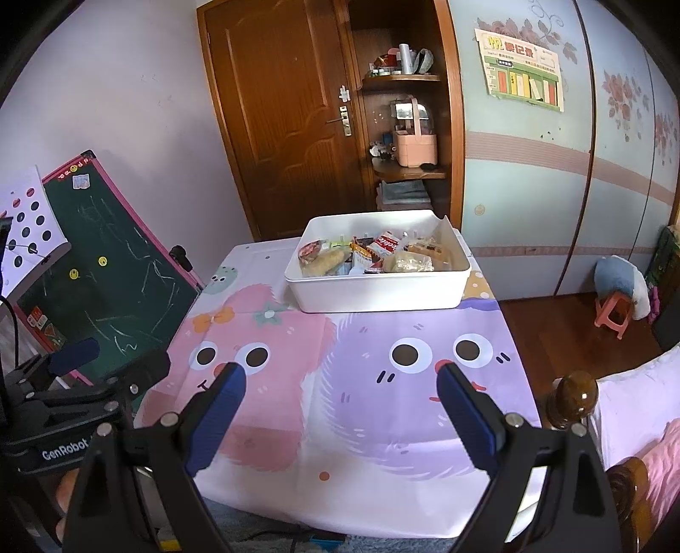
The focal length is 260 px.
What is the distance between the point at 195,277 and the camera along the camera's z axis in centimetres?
82.2

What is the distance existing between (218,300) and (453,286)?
502 mm

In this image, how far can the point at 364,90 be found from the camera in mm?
1159

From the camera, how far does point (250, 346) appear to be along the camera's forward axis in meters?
0.445

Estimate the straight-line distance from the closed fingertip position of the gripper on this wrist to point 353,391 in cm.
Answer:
24.6

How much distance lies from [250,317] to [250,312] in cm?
1.8

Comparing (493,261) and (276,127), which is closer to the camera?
(493,261)

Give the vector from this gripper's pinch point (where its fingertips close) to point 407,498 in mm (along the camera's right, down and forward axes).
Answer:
(77, 201, 94)

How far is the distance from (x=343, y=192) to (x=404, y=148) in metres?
0.691

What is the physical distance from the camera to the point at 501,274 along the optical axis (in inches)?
46.34

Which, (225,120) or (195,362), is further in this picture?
(225,120)

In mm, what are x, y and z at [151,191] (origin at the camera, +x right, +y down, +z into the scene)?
(-846, -454, 868)

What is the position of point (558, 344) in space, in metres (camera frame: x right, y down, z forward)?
(1.169, 0.277, 1.007)

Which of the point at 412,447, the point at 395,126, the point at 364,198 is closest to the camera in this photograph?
the point at 412,447

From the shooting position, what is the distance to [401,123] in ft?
4.170

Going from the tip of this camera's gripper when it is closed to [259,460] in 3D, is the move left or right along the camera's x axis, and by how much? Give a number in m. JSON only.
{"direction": "left", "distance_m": 0.110}

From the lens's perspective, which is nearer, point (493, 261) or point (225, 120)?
point (493, 261)

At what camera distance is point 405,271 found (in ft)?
1.299

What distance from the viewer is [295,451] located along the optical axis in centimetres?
29.2

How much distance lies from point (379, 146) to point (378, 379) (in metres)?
1.371

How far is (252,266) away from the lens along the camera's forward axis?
65.4 centimetres

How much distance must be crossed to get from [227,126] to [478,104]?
1481 mm

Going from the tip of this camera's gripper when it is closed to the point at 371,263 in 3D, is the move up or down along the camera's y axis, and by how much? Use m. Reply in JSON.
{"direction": "up", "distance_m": 0.097}

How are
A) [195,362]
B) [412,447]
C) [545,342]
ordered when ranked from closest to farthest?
[412,447] < [195,362] < [545,342]

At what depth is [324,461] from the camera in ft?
0.912

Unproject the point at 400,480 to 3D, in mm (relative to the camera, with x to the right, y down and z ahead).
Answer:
(71, 222, 244)

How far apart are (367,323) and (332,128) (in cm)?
138.4
